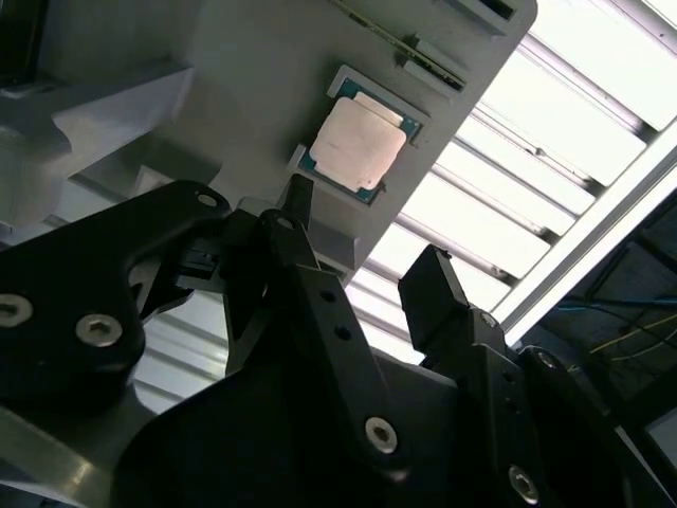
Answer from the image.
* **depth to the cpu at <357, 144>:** 22.7cm
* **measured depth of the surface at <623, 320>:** 131.0cm
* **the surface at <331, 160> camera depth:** 23.2cm
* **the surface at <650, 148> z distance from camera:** 24.7cm
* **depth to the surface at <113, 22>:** 21.3cm
